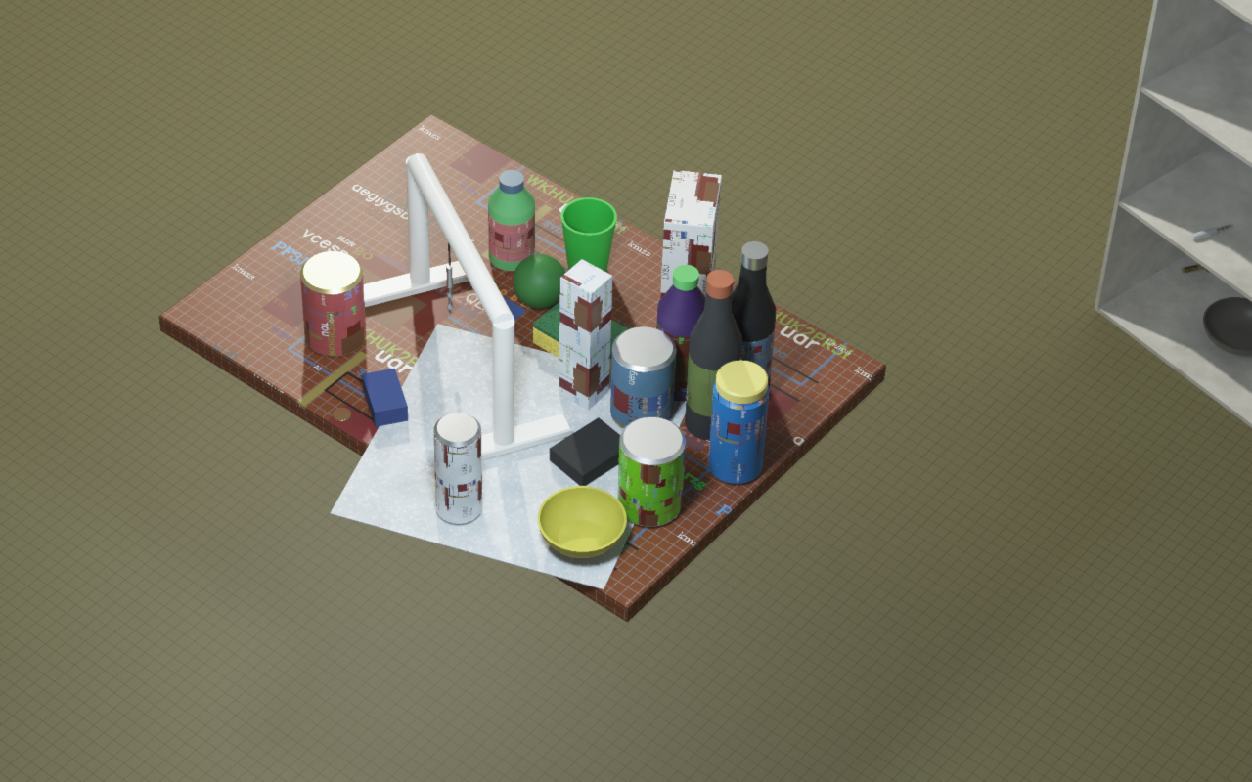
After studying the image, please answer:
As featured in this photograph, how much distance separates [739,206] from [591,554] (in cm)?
185.4

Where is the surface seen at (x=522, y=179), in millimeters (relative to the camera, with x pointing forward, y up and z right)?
(3553, 257, -125)

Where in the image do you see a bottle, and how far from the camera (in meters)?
(511,222), 3.567 meters

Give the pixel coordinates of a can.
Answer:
(651, 471)

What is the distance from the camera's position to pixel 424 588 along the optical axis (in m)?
4.396

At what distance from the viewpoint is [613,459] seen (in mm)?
3379

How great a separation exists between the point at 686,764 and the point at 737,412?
1.023 m

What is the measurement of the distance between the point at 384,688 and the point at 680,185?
1113 millimetres

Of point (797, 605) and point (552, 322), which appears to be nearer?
point (552, 322)

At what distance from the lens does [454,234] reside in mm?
3354

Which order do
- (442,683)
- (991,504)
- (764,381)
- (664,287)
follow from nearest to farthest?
1. (764,381)
2. (664,287)
3. (442,683)
4. (991,504)

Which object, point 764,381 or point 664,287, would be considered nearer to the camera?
point 764,381

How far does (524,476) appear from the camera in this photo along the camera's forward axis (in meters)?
3.376

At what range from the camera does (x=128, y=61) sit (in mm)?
5262

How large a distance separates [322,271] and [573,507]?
1.395ft

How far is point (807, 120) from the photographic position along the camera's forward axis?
519.6 cm

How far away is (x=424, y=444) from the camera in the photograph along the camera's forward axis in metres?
3.408

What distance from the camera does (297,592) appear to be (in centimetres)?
438.4

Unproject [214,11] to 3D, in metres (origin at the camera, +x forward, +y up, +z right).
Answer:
(5.371, 0.698, -0.755)
